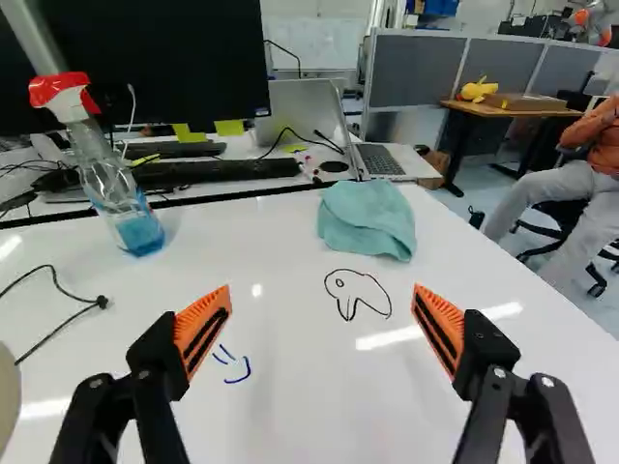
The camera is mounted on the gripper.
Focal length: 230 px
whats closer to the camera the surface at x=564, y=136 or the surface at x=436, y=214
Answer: Looks like the surface at x=436, y=214.
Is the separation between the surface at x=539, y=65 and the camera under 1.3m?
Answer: no
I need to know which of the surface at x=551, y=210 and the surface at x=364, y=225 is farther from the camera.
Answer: The surface at x=551, y=210, I'd say.
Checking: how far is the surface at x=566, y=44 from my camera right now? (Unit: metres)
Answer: 2.10m or so.
